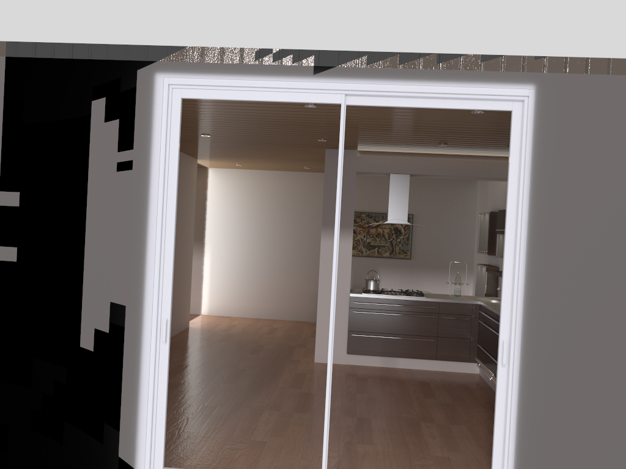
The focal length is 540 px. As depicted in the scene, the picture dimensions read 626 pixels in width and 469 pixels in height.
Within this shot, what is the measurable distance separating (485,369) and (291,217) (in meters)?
5.96

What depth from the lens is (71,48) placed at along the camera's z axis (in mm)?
3487

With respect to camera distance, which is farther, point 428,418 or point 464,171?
point 464,171

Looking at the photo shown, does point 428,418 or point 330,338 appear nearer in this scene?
point 330,338

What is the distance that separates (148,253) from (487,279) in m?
5.24

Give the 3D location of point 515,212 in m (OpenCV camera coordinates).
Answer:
(1.25, -0.13, 3.34)

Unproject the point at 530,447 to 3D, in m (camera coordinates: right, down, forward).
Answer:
(1.32, 1.30, 3.29)

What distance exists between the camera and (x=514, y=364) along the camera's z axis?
3299 mm

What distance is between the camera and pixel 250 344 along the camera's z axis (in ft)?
25.3

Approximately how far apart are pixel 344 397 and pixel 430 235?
15.8 feet

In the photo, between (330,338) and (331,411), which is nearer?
(330,338)

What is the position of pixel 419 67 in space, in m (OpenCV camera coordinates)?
(0.65, -1.03, 3.33)

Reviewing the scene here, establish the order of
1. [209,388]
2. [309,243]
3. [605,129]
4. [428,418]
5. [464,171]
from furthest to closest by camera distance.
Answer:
[309,243] → [464,171] → [209,388] → [428,418] → [605,129]

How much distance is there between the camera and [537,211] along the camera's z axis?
3.28 meters

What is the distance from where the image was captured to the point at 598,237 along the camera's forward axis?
325 centimetres

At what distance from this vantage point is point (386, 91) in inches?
132

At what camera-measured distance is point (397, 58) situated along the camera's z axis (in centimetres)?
333

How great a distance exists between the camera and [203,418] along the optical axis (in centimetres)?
467

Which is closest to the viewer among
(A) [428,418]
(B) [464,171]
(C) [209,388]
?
(A) [428,418]

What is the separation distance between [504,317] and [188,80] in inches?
97.4

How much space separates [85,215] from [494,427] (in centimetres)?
291

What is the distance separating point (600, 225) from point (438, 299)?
11.5ft

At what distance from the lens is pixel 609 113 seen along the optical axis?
10.6ft
